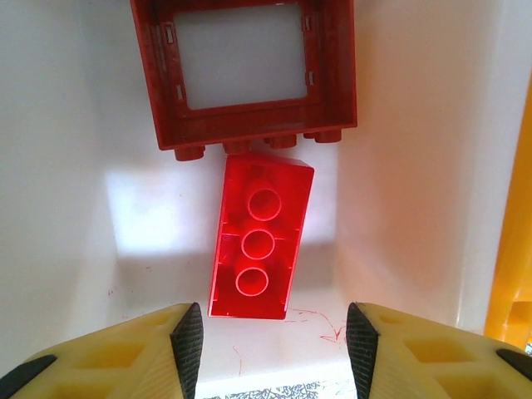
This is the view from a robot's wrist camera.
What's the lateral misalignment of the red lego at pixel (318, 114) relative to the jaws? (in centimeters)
right by 1.7 cm
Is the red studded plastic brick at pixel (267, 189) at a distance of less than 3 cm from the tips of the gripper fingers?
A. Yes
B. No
B.
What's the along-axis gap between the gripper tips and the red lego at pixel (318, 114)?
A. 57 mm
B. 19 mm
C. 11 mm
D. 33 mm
A.
